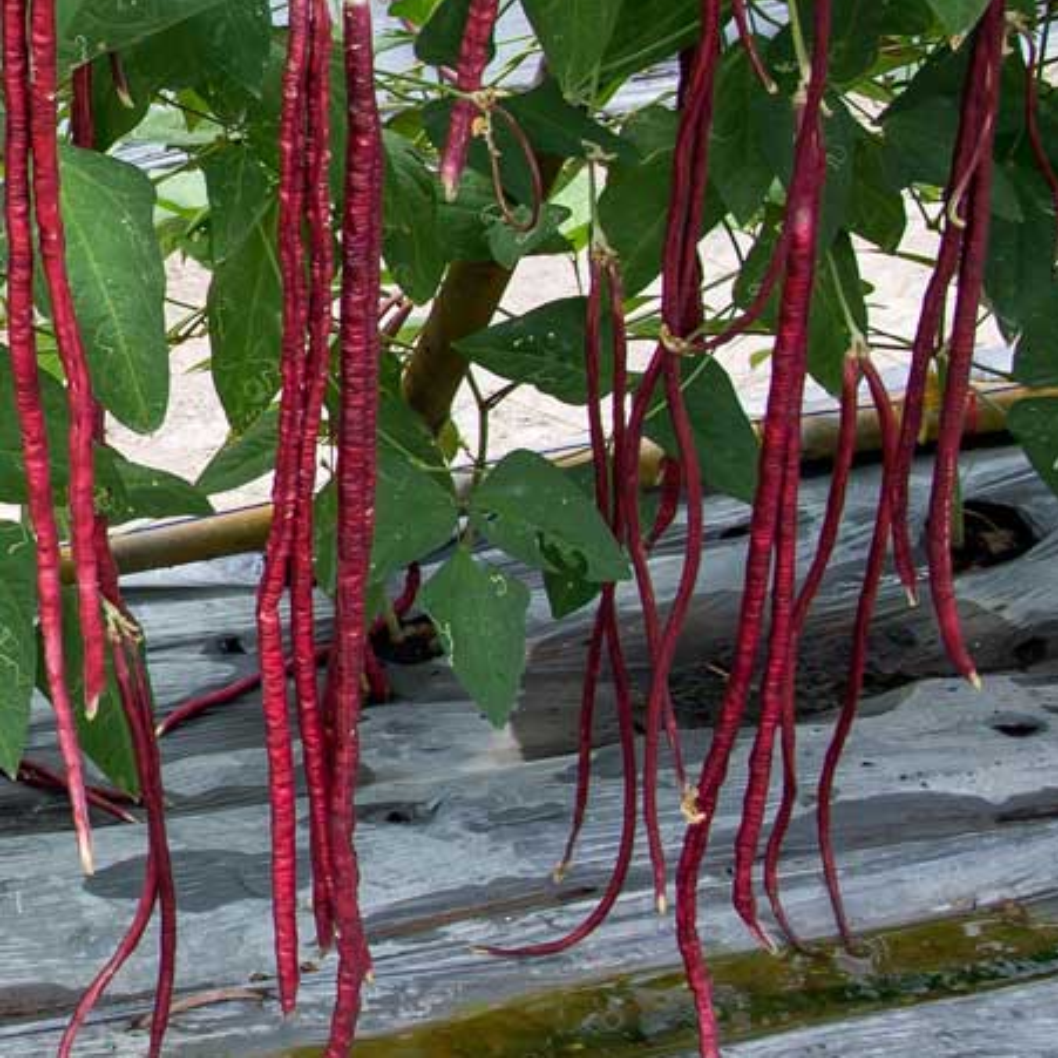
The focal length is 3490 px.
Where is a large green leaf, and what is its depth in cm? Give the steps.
Pixel: (118, 282)
Edge pixels: (95, 153), (141, 430)
Size in the image = sqrt((141 - 95)^2 + (430 - 153)^2) = 281 px
Physical size ≈ 11.5 cm
Distance = focal length * physical size / size in the image = 3490 * 11.5 / 281 = 142.8 cm
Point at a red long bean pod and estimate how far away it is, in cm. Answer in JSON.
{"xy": [355, 468], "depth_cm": 135.7}
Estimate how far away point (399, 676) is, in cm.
209.9
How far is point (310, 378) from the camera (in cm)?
133.9
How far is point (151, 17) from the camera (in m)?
1.428
